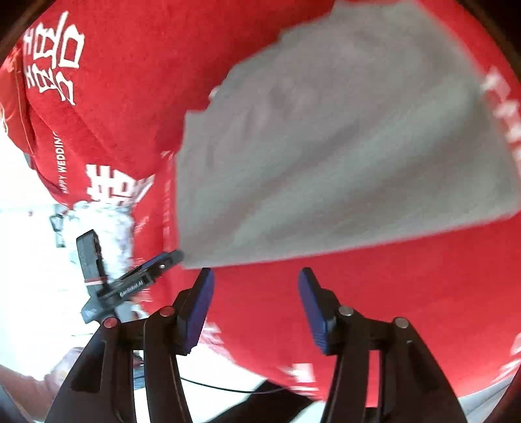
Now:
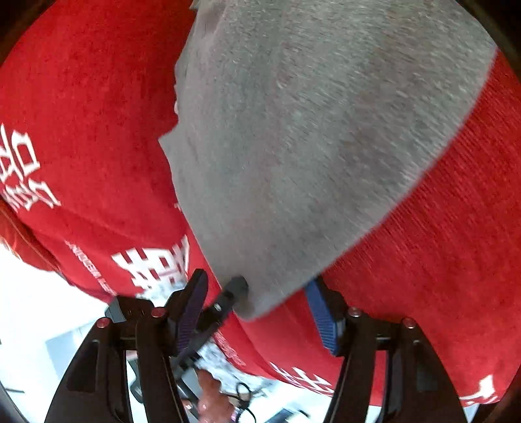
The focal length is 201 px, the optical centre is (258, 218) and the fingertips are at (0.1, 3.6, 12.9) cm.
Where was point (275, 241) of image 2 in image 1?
[230, 240]
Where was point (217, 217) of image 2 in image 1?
[203, 200]
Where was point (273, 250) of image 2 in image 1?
[223, 244]
